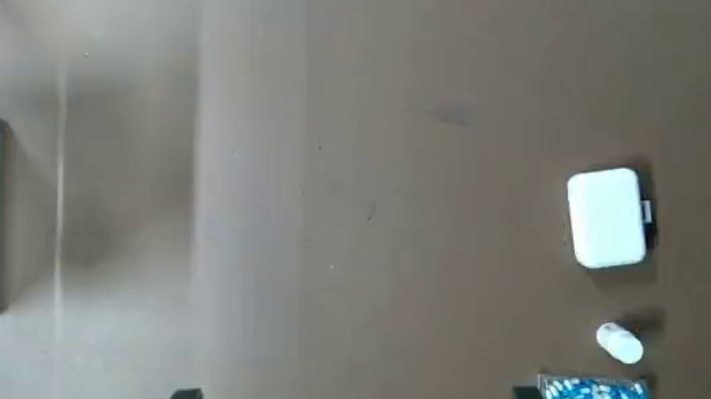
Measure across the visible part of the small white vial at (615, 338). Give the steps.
Real size ≈ 5.6 cm
Endpoints: (602, 325), (638, 362)
Apparent size = √((638 − 602)² + (362 − 325)²) = 52 px
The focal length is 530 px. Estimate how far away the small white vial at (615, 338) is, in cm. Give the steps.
Depth = focal length × real size ÷ apparent size = 530 × 5.6 ÷ 52 = 57.1 cm
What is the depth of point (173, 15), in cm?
62.0
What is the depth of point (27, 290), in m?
0.636
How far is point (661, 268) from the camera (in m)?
0.626
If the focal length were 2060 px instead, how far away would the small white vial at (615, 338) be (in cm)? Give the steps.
Depth = focal length × real size ÷ apparent size = 2060 × 5.6 ÷ 52 = 221.8 cm
